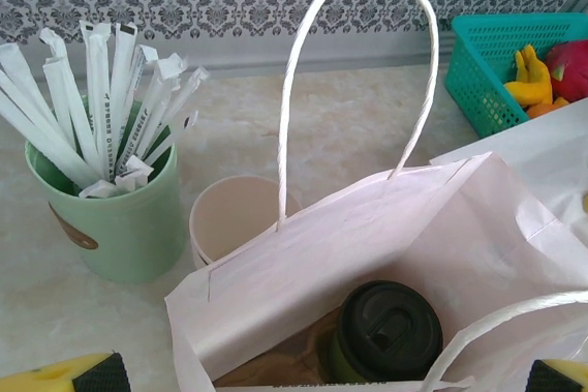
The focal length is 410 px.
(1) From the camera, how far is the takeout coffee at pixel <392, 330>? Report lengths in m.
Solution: 0.321m
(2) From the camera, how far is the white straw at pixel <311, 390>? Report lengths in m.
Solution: 0.375m
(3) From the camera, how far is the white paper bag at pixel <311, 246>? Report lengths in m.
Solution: 0.235m
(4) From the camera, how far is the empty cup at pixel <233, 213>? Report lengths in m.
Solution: 0.350m
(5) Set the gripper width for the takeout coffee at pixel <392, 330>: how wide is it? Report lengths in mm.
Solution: 86mm
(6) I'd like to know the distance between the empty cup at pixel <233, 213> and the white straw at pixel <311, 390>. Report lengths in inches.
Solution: 7.0in
